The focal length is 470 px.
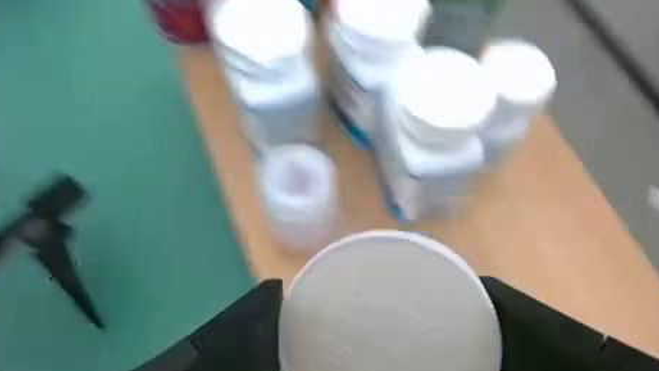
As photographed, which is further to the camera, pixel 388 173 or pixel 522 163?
pixel 522 163

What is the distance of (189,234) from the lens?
41.2 centimetres

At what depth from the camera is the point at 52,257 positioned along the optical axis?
30.4 cm

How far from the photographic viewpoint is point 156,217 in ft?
1.38

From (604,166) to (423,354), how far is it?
1.39m

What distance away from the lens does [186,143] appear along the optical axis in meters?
0.46

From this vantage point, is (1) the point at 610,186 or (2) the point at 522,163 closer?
(2) the point at 522,163

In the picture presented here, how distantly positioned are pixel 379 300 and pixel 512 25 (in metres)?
1.65

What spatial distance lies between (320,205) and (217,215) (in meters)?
0.23

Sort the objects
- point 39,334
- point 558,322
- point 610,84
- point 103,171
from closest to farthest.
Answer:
point 558,322, point 39,334, point 103,171, point 610,84

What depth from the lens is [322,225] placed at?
232 mm

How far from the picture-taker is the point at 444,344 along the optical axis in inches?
3.53

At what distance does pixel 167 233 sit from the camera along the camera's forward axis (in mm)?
412

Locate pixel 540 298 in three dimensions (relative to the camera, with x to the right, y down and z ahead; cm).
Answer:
(11.2, 6.0, 24.4)

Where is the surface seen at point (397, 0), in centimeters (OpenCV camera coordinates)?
(3.2, -8.7, 22.5)

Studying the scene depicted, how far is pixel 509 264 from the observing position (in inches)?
9.92

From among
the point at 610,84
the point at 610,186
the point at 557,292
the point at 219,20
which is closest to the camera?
the point at 219,20

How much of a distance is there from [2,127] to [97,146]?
98 mm

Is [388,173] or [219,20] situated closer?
[219,20]

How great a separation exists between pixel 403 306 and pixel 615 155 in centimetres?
142.0

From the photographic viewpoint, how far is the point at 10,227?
11.82 inches

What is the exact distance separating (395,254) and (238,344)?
0.04 meters

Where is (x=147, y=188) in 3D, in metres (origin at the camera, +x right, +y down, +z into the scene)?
(-0.168, 0.003, 0.432)
